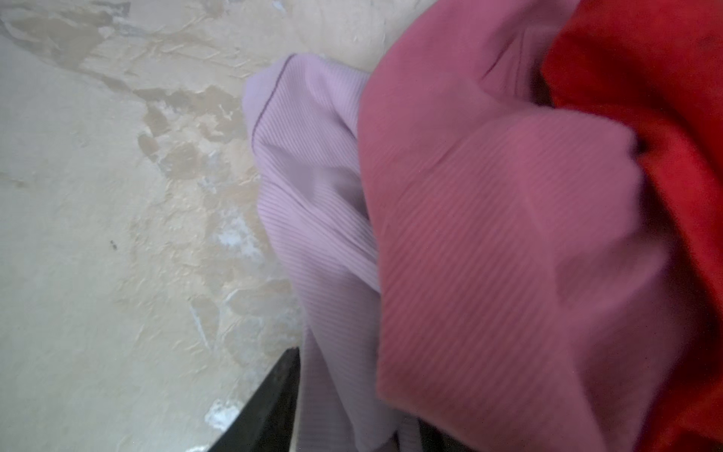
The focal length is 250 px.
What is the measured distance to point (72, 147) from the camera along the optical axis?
12.1cm

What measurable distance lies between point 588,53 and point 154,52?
0.208 metres

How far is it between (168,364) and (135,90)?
4.98 inches

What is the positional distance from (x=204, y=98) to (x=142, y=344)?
11.3 centimetres

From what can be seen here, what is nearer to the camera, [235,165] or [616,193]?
[616,193]

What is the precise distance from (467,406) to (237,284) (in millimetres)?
103

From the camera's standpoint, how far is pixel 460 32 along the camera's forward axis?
0.430ft

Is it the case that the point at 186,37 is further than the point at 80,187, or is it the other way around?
the point at 186,37

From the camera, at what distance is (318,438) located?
3.57 inches

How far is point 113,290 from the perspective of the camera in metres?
0.110

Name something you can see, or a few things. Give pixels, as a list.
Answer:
- dusty-rose cloth (488, 234)

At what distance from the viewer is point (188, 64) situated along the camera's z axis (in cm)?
13.7

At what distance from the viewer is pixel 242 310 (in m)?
0.115

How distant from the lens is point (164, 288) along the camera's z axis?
0.370 feet

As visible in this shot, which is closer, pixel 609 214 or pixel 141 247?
pixel 609 214

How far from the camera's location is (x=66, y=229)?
0.370ft

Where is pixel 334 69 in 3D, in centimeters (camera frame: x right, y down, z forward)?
(-1.1, -6.8, 12.1)

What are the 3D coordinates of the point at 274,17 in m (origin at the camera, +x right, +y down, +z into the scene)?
(-0.049, -0.114, 0.151)
